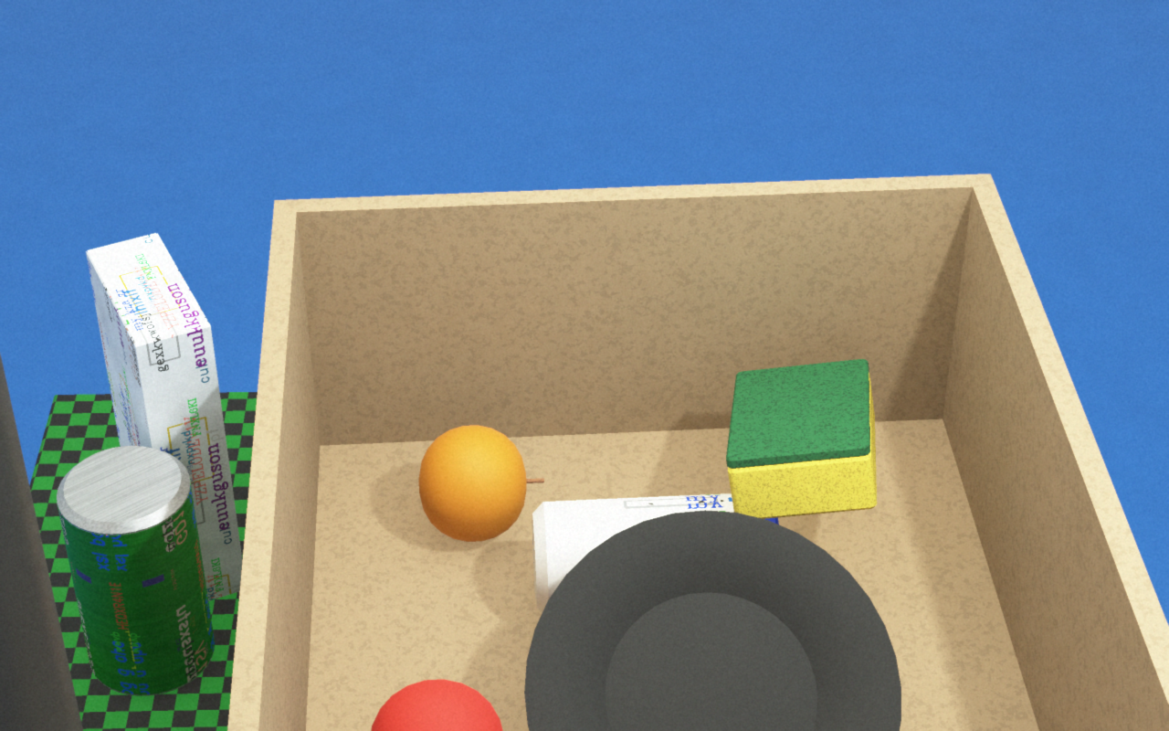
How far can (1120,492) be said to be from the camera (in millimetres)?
2185

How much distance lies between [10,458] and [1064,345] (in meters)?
1.809

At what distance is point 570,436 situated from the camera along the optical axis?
128.3 centimetres

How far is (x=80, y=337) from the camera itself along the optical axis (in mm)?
2394

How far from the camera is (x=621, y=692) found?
1064mm

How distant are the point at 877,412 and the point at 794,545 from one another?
0.728 feet

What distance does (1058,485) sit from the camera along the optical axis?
1040 mm

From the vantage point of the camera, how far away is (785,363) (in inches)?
49.64

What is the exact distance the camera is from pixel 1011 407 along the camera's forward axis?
44.35 inches

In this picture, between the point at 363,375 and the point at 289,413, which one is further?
the point at 363,375

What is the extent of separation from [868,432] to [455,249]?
255 millimetres

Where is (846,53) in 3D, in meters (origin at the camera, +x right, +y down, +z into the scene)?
(0.353, -0.421, 2.891)

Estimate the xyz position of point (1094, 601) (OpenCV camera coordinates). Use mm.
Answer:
(235, 109, 987)

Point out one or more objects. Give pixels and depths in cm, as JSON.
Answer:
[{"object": "can", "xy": [137, 569], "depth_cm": 106.2}, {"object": "box", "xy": [168, 386], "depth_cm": 108.1}]

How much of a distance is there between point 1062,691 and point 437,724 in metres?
0.306

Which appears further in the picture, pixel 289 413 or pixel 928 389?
pixel 928 389

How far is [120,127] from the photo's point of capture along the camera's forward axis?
2.745 metres

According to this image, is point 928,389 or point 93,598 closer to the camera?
point 93,598
